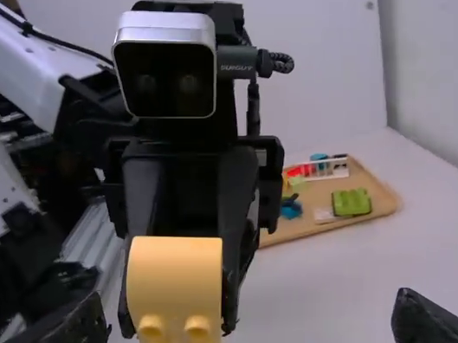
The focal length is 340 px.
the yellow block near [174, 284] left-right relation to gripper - Left.
